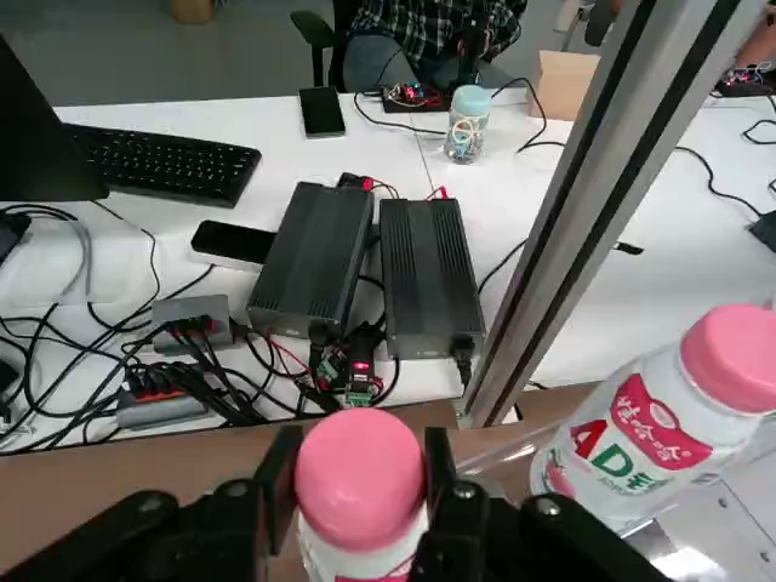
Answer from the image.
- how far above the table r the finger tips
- The drop is 38.3cm.
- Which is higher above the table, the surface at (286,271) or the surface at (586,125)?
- The surface at (586,125) is higher.
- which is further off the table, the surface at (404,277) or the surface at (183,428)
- It's the surface at (404,277).
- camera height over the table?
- The camera is at 53.9cm.
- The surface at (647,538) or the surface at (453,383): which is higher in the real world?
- The surface at (647,538) is higher.
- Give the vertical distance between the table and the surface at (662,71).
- Its height is 43.8cm.
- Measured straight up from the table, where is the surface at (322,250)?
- It's 6.0cm up.
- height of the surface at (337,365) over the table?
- It's 2.3cm up.
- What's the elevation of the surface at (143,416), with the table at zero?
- Its height is 1.9cm.
